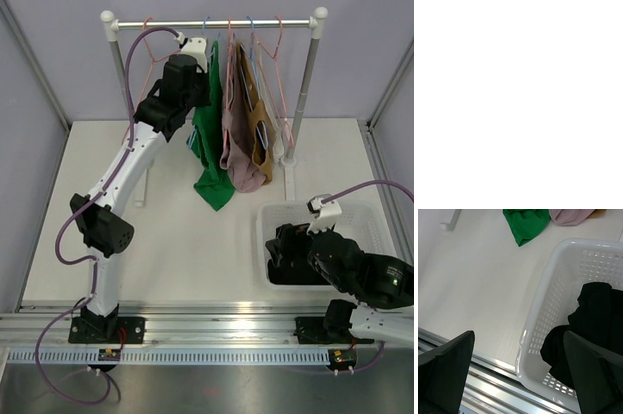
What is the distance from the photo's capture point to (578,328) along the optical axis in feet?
0.839

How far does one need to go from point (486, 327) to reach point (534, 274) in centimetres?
17.8

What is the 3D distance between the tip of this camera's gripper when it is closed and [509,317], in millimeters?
258

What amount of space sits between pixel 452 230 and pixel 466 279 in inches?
7.29

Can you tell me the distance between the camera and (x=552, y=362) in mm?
306

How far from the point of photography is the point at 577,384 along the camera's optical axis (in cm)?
11.8

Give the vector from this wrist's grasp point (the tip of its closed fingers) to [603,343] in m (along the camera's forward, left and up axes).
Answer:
(0.073, -0.113, -0.022)

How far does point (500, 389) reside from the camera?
37.3cm

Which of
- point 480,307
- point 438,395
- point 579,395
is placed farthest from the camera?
point 480,307

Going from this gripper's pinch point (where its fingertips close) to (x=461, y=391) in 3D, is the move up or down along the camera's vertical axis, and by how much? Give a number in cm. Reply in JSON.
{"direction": "down", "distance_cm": 3.5}

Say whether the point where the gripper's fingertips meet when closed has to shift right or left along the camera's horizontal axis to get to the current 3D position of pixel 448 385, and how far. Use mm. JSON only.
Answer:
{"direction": "left", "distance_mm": 40}

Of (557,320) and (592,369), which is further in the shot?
(557,320)

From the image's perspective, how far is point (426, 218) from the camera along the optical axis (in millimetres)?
564

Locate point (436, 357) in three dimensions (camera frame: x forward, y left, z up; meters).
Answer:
(0.087, 0.044, -0.024)

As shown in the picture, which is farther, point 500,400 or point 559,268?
point 500,400

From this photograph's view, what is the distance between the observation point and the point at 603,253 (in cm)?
28.0

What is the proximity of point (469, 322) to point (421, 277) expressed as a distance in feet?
0.763

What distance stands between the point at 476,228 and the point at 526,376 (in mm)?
442

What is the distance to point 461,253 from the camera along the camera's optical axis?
1.607 ft

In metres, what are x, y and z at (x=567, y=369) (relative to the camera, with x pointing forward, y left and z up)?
(0.257, -0.072, -0.089)

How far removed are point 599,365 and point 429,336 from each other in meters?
0.481

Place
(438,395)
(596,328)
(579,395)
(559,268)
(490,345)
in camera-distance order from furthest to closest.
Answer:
(490,345) > (559,268) > (596,328) > (579,395) > (438,395)

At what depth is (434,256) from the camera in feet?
1.698

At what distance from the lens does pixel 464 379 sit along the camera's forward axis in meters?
0.123

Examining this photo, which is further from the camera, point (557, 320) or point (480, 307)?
point (480, 307)

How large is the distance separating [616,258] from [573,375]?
23.6 cm

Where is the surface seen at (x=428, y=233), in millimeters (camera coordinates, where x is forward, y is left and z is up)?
(546, 301, 256)
